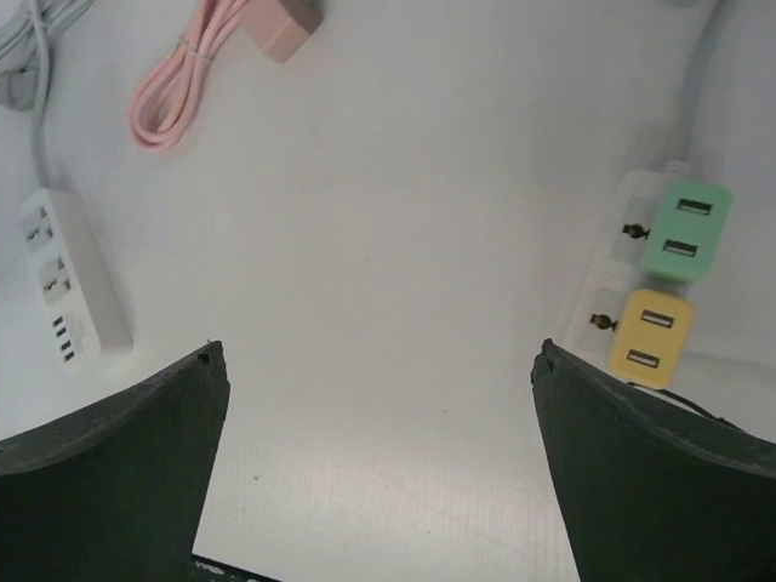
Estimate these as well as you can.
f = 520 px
Pulling the green plug located at column 690, row 232 to centre it in the picture: is the leading edge its right or left side?
Answer:
left
Printing this photo line by line beginning at the top, would the green plug located at column 690, row 232 start printing later than the yellow plug located at column 649, row 338?
Answer:
no
Scanning the camera image from right to left, does the yellow plug located at column 649, row 338 show up earlier than the gripper?
Answer:
yes
